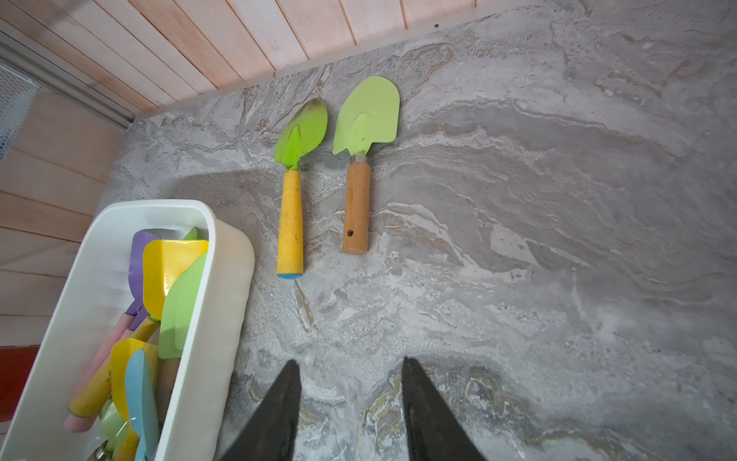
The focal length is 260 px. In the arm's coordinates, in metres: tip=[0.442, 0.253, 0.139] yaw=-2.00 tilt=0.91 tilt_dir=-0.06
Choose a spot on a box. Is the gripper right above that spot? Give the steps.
Box: at (207, 319)
Going straight down, the gripper lands at: (421, 353)
Offset right in the picture ≈ -0.160 m
Offset up in the picture ≈ 0.023 m
Picture right, in the arm's axes = (cos(yaw), sin(yaw)) = (cos(-2.00), sin(-2.00)) = (-0.416, -0.909)
Picture up, in the arm's axes = (-sin(yaw), cos(yaw)) = (0.909, -0.416)
Move = offset right * picture right + offset up * picture up = -0.160 * (-0.416, -0.909) + 0.023 * (0.909, -0.416) = (0.087, 0.136) m
New position = tip + move = (0.442, 0.253) + (0.087, 0.136) = (0.529, 0.389) m
Length of the move = sqrt(0.087^2 + 0.136^2) = 0.161 m
Lined up (within 0.02 m)? 0.161 >= 0.02, so no
